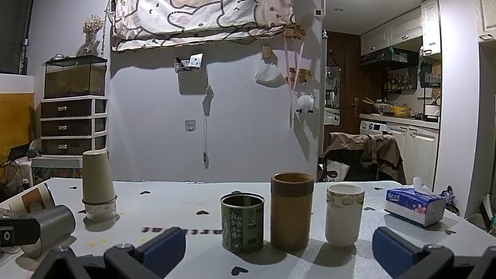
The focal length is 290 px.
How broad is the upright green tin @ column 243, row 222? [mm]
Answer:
Best guess: 67 mm.
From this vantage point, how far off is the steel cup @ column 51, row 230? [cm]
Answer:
Around 35.2 cm.
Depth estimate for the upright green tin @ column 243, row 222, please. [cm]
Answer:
It's 43.9 cm away.
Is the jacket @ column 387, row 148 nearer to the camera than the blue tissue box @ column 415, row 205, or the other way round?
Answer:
I'd say the blue tissue box.
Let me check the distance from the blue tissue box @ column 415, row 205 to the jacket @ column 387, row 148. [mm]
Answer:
989 mm or so.
